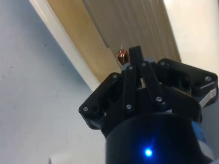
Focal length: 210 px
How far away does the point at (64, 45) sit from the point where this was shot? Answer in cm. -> Approximately 32.9 centimetres.
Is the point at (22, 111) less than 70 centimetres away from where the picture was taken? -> Yes.
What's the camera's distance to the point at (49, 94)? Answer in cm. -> Approximately 52.2 centimetres.
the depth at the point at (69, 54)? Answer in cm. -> Approximately 33.9 centimetres.
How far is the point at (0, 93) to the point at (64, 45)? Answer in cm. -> Approximately 24.7 centimetres.
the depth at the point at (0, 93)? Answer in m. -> Approximately 0.481 metres.
